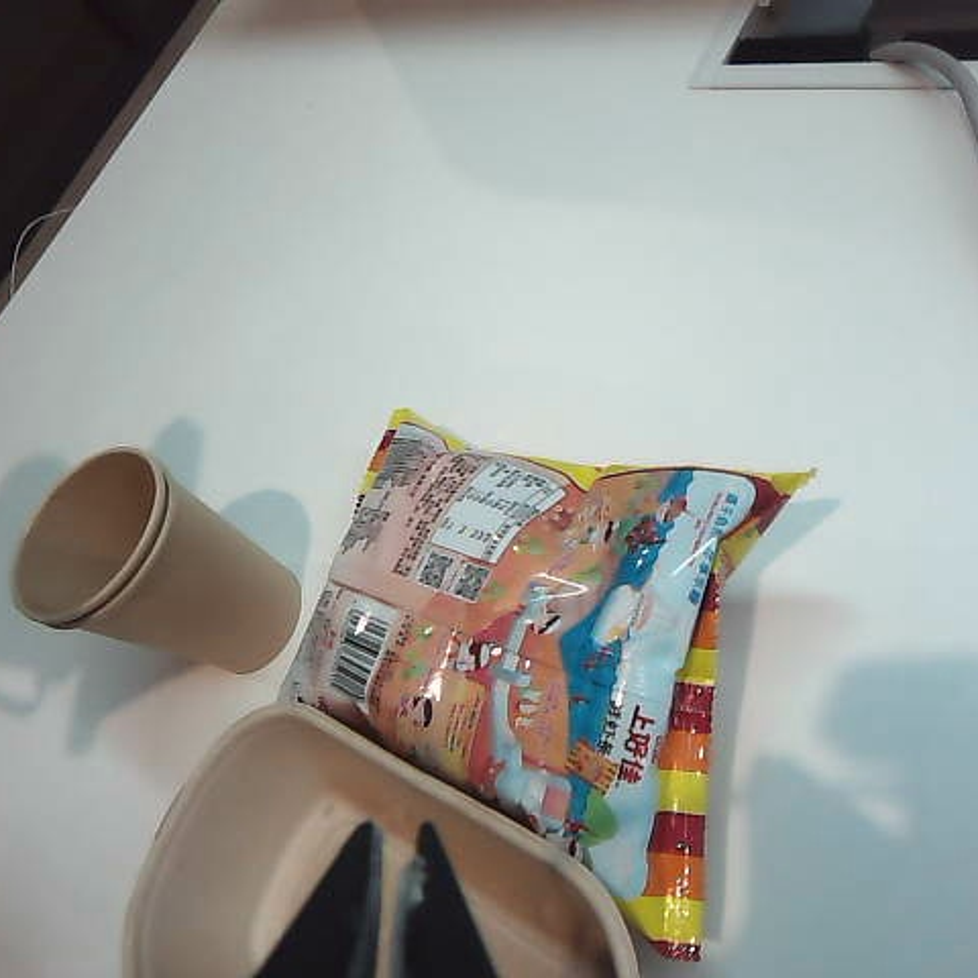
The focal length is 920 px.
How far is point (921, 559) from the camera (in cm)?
29.6
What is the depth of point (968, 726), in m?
0.27
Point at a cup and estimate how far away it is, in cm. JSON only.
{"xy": [119, 520], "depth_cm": 39.7}
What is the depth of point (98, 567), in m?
0.39
